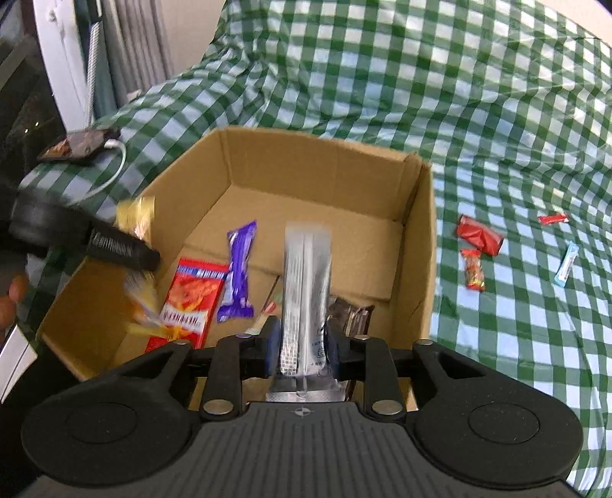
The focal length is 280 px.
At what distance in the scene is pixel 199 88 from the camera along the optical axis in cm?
44.2

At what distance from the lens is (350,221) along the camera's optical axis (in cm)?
37.2

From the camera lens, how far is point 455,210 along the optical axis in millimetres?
421

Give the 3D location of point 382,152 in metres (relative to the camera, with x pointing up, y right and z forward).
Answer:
(0.122, 0.092, 0.310)

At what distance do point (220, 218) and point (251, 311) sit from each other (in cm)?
15.5

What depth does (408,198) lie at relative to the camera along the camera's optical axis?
0.335 m

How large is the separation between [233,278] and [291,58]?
0.496 meters

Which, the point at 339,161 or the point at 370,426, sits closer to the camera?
the point at 370,426

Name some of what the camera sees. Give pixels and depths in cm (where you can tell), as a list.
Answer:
- open cardboard box (421, 238)
- purple bar (239, 264): 29.7 cm
- light-blue stick (565, 264)
- long silver packet (306, 276): 16.1 cm
- dark bar (354, 316): 26.4 cm
- red packet (191, 299): 28.4 cm

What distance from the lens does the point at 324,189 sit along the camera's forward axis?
376mm

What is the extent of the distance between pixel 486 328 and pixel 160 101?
0.592 metres

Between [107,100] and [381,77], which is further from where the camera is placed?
[107,100]

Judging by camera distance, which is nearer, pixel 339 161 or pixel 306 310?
pixel 306 310

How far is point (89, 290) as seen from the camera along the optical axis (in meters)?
0.209

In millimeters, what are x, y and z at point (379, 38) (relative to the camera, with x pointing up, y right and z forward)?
(441, 155, 439)

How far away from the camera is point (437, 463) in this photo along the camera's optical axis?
3.7cm

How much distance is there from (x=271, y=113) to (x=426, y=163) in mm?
379

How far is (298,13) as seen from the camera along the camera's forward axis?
451 millimetres
